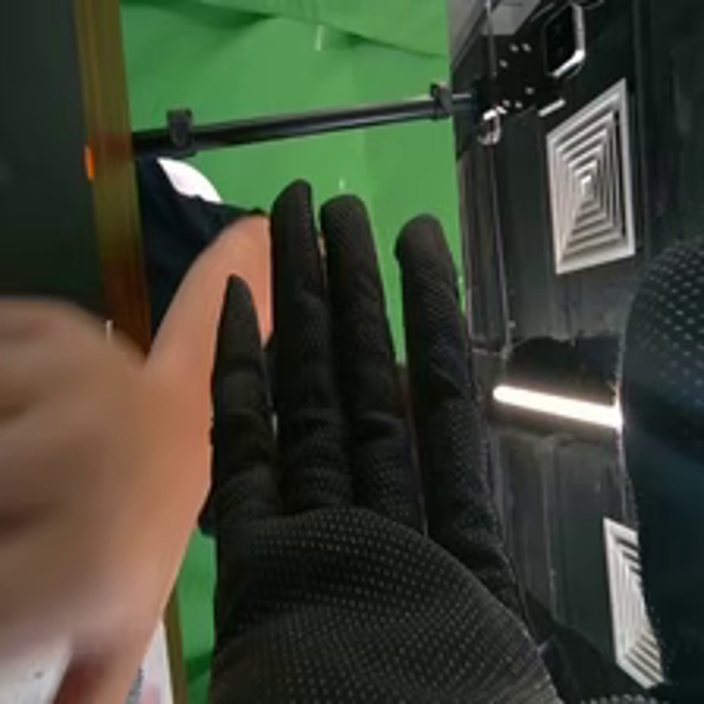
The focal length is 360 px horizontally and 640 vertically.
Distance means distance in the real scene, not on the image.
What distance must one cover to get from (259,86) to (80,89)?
1.122 meters

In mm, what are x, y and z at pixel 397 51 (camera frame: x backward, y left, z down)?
(-1576, -188, -748)

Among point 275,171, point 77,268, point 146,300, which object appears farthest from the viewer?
point 275,171

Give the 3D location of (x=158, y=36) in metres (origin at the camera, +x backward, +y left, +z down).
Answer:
(-1.288, 0.719, -0.647)

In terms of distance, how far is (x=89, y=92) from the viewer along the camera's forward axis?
34.6cm

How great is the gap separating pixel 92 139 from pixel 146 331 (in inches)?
5.55

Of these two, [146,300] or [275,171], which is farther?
[275,171]

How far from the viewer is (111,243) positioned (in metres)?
0.359

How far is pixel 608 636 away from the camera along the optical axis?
4.801 feet

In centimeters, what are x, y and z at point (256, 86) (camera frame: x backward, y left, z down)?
(-135.0, 37.8, -56.7)

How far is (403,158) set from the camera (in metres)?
1.498

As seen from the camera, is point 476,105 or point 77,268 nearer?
point 77,268

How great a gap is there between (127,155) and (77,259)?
18.5cm

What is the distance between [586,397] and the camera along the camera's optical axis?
1430 mm

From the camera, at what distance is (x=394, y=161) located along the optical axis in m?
1.489

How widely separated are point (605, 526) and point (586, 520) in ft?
0.250

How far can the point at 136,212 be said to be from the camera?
1.479ft

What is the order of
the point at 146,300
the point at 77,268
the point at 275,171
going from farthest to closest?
1. the point at 275,171
2. the point at 146,300
3. the point at 77,268

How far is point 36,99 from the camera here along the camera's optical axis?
0.845 ft

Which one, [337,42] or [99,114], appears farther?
[337,42]

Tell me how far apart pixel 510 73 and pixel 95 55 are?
51.9 centimetres

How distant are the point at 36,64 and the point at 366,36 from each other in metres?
1.430

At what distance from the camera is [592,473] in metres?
1.472
